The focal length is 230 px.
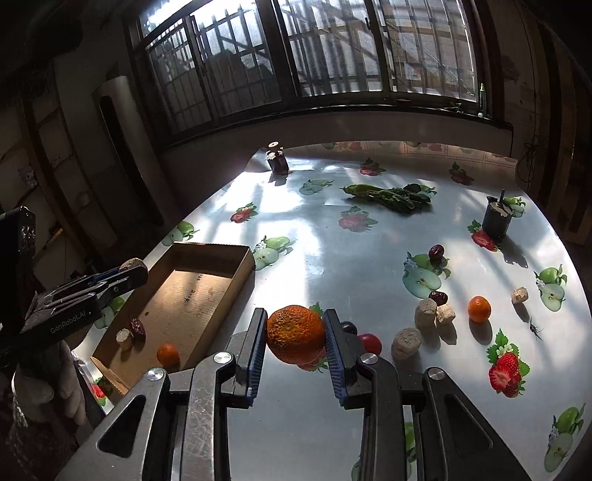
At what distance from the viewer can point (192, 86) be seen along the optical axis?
139.6 centimetres

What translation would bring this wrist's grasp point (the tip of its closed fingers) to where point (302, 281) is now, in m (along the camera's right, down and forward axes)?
(0.014, 0.003, 0.208)

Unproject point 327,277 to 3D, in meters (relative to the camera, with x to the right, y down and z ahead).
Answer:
(0.052, 0.032, 0.334)

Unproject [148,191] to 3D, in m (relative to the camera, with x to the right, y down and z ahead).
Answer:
(-1.228, -0.550, 1.601)

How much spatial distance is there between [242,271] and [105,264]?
173.1 cm

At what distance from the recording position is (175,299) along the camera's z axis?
361 millimetres

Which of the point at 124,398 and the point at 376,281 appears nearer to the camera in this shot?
the point at 124,398

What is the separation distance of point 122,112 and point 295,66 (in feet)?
4.595

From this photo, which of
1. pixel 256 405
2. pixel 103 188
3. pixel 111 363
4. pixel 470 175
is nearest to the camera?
pixel 256 405

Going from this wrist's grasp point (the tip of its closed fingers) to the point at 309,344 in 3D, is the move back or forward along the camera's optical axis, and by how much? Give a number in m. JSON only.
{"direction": "back", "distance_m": 0.025}

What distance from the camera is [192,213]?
21.73 inches

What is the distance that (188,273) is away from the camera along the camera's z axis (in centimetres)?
40.6

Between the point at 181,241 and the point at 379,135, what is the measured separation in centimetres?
113.5

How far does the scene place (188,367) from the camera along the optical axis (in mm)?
235

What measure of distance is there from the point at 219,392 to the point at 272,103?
1.626m

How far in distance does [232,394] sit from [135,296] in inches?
15.77

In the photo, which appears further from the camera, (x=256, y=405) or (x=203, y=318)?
(x=203, y=318)

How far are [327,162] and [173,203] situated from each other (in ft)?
5.775

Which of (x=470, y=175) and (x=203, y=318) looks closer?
(x=203, y=318)

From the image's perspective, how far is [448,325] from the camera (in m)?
0.227

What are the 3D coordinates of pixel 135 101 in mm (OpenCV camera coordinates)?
(-1336, -1308, 1240)

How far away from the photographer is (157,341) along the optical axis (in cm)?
29.7

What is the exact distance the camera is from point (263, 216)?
502 millimetres

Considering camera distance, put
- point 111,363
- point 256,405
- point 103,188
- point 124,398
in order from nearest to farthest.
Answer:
point 124,398 < point 256,405 < point 111,363 < point 103,188

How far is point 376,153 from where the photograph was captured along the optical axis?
588 millimetres

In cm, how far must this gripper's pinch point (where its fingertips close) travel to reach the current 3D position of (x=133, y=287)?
15.5

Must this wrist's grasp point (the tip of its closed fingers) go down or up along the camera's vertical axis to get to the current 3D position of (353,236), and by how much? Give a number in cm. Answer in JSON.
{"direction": "up", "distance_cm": 7.0}
